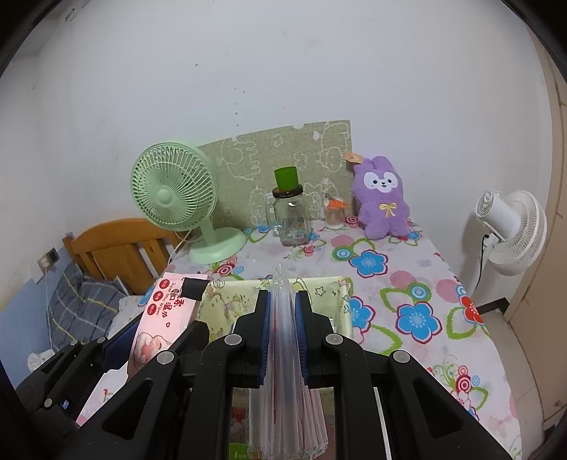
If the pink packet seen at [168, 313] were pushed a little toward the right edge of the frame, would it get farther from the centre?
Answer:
No
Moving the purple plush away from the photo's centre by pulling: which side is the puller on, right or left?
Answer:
Right
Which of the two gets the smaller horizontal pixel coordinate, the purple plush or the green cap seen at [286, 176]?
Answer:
The green cap
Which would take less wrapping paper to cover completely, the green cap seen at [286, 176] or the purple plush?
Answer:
The green cap
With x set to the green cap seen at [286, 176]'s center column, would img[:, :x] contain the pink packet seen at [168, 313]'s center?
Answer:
Yes
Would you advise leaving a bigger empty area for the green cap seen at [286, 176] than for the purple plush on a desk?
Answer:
No
